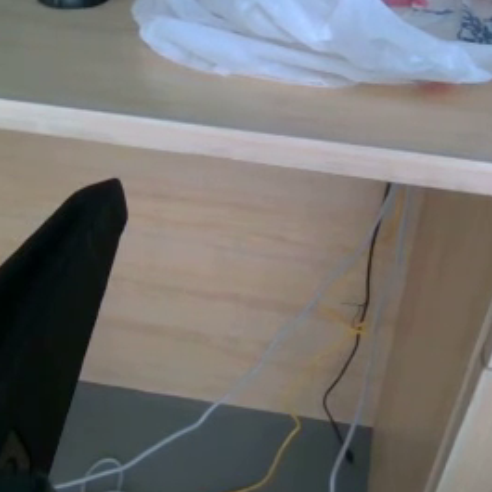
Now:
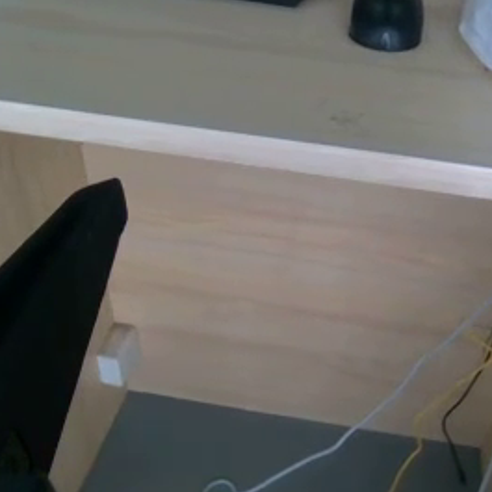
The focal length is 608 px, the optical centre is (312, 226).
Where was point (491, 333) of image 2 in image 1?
[357, 310]
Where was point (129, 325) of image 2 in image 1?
hidden
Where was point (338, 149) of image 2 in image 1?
out of view
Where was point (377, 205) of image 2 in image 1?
[227, 180]
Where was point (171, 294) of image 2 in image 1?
hidden
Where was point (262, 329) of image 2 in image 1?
[143, 306]
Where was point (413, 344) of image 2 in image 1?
[285, 321]
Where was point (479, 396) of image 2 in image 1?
[357, 375]
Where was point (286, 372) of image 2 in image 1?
[173, 349]
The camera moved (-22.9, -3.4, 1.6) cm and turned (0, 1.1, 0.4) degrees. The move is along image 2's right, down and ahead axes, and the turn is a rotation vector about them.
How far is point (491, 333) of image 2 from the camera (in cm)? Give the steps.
In image 1: (357, 310)
Lens distortion: small
Without the rotation = (357, 310) rotated by (0, -1.1, -0.4) degrees = (346, 310)
Disparity in x = 346 - 491 = -145 px
Pixels from centre = 346 - 312 = 34 px
Depth = (focal length * move right - pixels from centre * move ahead) / disparity = (608 * (-22.9) - 34 * 1.6) / (-145) = (-13923.2 - 54.4) / (-145) = -13977.6 / (-145) = 96.4 cm
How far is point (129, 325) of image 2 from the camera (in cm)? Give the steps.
In image 1: hidden, so can't triangulate
Estimated depth ~ 107.7 cm
